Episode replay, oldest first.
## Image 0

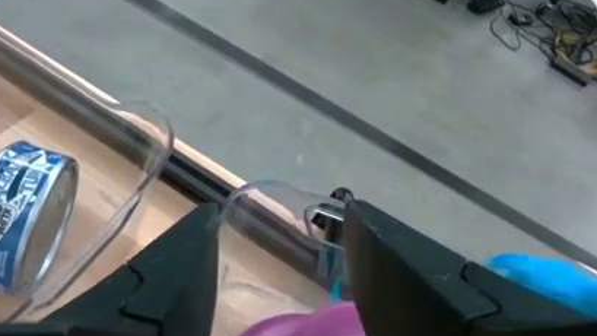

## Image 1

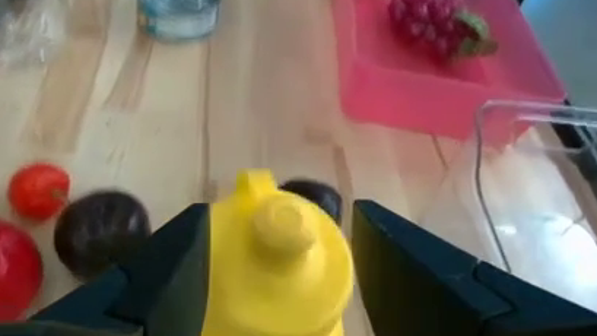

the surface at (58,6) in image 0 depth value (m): 1.61
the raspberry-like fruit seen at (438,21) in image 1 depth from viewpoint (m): 0.51
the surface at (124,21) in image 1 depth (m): 0.46
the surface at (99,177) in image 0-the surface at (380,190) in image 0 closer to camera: surface at (99,177) in image 0
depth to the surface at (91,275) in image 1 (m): 0.26
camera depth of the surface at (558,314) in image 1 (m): 0.06
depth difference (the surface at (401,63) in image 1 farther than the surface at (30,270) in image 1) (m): 0.27
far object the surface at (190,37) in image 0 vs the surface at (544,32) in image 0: surface at (544,32) in image 0
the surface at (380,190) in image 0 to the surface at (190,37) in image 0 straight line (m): 0.89
